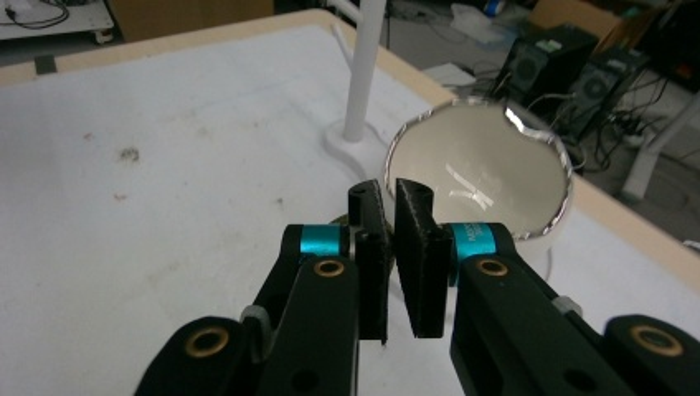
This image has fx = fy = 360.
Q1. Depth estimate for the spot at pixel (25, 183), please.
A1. It's about 12.1 inches away.

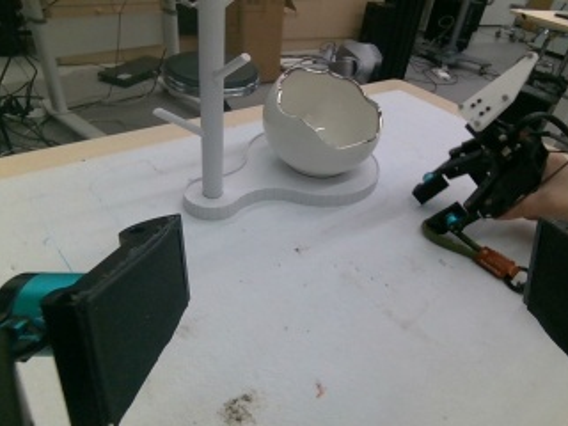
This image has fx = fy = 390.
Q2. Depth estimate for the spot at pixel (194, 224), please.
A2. It's about 15.2 inches away.

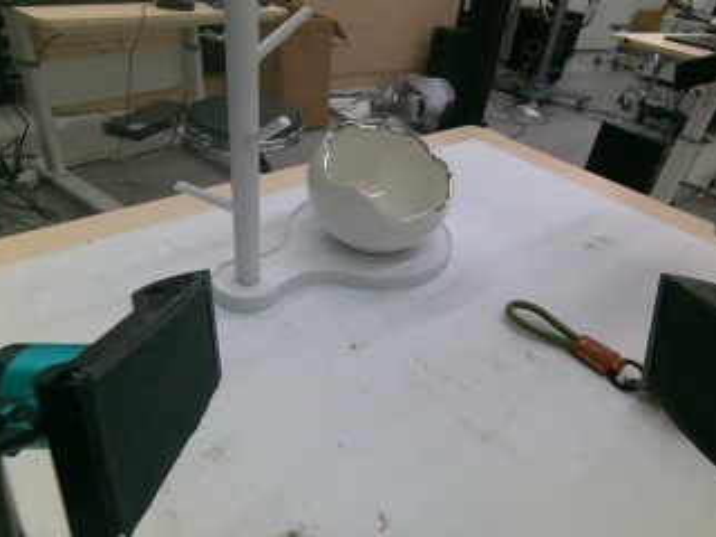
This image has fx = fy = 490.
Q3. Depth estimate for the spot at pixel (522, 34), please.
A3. It's about 148.7 inches away.

